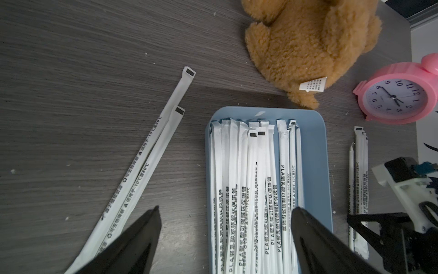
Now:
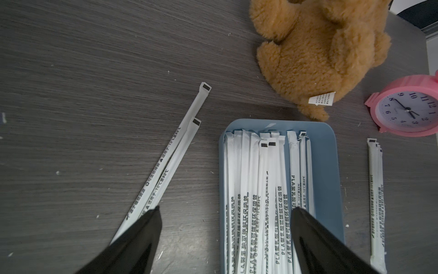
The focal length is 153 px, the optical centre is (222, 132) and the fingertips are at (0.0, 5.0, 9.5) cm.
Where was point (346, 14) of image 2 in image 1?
out of view
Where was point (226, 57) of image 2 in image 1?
[212, 39]
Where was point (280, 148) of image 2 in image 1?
[270, 137]
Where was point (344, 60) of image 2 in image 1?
[337, 42]
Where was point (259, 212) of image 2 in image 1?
[248, 204]
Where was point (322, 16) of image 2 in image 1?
out of view
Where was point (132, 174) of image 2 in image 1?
[106, 169]
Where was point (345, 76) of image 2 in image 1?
[337, 59]
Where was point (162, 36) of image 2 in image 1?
[137, 12]
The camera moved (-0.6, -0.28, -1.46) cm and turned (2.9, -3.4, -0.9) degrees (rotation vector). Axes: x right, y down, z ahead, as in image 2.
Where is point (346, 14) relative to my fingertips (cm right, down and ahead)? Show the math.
Match in image 1: out of view, so can't triangulate
Depth ≈ 15.8 cm
Right of the camera ≈ 12.8 cm
Down from the camera ≈ -11.4 cm
From the fingertips = (right, down, depth) - fingertips = (12.8, -11.4, 15.8) - (0.0, 5.0, 9.5) = (12.8, -16.4, 6.3) cm
Is that point where the fingertips would close? no
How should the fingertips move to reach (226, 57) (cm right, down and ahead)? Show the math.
Match in image 1: (212, 39)
Lens distortion: small
Corrected for the turn = (212, 39) rotated by (-2.9, 3.4, 0.9) degrees = (223, 49)
Parallax in y = 49 - 57 = -8 px, too small to triangulate
Depth ≈ 23.7 cm
Right of the camera ≈ 0.7 cm
Down from the camera ≈ -10.9 cm
From the fingertips = (right, down, depth) - fingertips = (0.7, -10.9, 23.7) - (0.0, 5.0, 9.5) = (0.7, -15.9, 14.2) cm
Is that point where the fingertips would close? no
